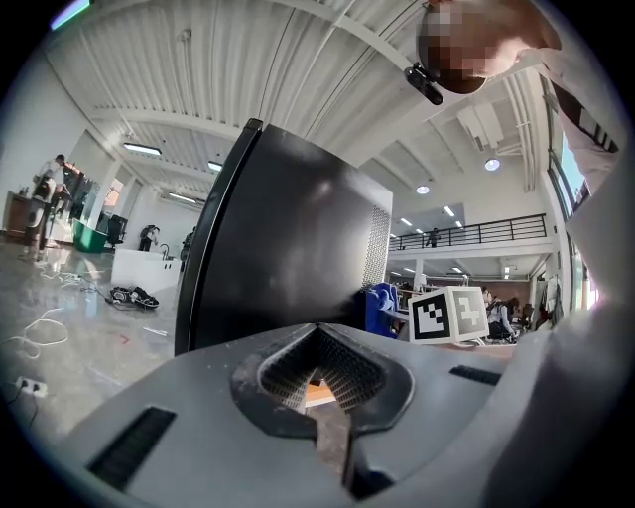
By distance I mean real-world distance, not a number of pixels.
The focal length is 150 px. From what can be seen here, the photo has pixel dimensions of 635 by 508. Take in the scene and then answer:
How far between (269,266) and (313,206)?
0.426ft

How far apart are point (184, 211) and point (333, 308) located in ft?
19.028

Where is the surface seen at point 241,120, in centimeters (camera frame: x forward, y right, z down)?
(168.5, -110.8, -197.5)

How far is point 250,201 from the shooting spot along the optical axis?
21.7 cm

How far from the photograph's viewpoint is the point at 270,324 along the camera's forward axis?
0.720 feet

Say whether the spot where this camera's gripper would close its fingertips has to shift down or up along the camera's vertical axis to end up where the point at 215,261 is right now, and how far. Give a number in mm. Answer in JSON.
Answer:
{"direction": "up", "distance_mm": 39}

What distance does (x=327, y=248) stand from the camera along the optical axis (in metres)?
0.273

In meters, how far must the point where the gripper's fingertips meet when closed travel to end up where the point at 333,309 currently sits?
0.174

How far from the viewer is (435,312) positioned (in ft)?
0.487

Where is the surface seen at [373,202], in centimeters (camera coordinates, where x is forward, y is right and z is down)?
(33.8, 14.0, -11.8)

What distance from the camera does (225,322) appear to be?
0.190m

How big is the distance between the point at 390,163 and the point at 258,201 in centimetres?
476.4

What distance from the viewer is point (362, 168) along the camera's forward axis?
4.129 metres

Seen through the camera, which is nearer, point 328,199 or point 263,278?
point 263,278

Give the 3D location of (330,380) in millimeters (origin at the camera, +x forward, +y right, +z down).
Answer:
(87, 11, 92)

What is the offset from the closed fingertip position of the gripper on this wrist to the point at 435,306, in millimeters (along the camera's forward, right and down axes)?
(41, 140, 14)

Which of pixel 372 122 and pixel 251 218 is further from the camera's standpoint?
pixel 372 122

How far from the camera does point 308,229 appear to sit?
0.845 feet

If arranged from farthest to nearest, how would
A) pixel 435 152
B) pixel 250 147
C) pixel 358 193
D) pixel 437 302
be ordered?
pixel 435 152, pixel 358 193, pixel 250 147, pixel 437 302

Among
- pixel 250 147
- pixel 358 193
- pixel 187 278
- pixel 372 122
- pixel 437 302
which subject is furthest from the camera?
pixel 372 122

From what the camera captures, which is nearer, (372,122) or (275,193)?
(275,193)

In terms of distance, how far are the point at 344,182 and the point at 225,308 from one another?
32.3 centimetres

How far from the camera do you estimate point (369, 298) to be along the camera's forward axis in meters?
0.289

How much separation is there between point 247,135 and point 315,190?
167 mm

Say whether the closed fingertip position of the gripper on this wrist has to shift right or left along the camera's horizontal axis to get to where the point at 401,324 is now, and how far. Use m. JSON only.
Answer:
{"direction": "right", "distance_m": 0.136}

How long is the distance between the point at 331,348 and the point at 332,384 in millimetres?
29

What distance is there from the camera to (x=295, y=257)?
0.802ft
